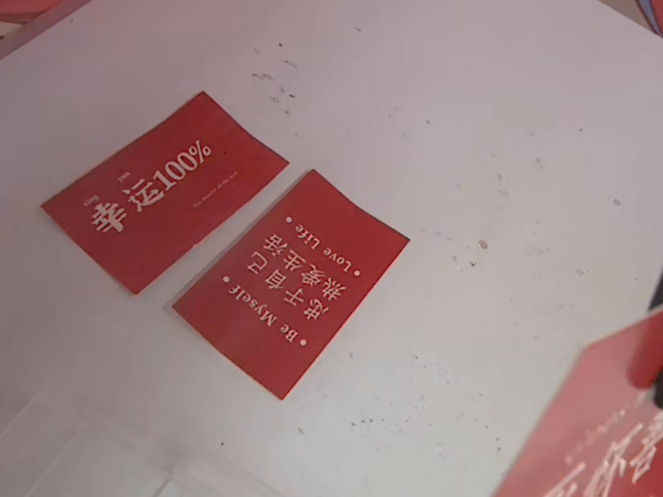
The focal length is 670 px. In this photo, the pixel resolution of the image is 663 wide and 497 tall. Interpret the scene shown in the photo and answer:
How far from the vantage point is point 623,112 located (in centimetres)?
58.1

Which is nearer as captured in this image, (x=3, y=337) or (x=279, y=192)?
(x=3, y=337)

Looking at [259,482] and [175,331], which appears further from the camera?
[175,331]

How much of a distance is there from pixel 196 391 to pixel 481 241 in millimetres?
227

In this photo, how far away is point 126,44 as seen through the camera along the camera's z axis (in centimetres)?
58.3

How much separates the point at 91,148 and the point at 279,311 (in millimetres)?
188

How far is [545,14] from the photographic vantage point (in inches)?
25.09

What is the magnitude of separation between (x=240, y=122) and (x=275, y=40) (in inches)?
3.64

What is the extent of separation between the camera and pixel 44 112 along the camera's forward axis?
0.54 metres

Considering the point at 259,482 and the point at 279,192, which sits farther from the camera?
the point at 279,192

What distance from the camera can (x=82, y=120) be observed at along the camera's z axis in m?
0.54

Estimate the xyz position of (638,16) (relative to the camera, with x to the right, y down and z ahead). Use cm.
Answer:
(34.2, -24.1, 70.0)

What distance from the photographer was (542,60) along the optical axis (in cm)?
60.6

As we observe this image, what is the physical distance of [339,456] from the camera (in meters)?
0.42

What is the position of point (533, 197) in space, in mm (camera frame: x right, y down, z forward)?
(167, -39, 530)

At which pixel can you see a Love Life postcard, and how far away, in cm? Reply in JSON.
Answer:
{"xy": [289, 283], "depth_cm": 48.2}

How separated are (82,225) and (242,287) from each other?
0.388ft

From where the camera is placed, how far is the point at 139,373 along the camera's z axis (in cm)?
44.4
